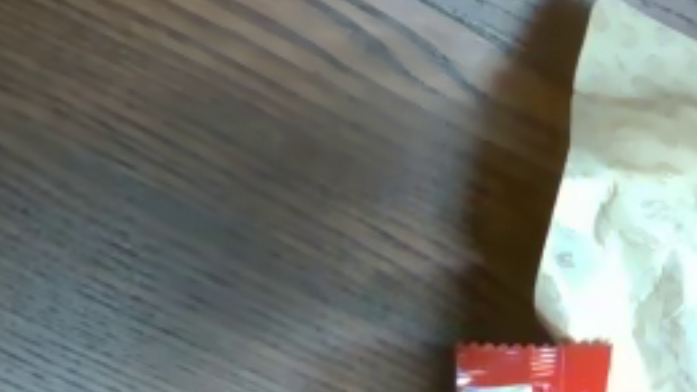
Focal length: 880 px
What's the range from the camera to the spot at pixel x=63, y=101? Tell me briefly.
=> The depth is 21.4 centimeters.
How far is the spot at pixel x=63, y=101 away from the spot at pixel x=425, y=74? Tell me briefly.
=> 9.0 centimeters
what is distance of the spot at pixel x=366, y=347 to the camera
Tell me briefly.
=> I'd estimate 23.6 centimeters.
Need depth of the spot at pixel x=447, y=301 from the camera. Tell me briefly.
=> It's about 23.4 centimeters away.
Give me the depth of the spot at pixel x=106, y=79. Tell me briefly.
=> Its depth is about 21.3 centimeters.
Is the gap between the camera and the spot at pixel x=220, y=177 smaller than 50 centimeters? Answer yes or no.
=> Yes
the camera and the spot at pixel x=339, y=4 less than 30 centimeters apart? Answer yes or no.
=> Yes
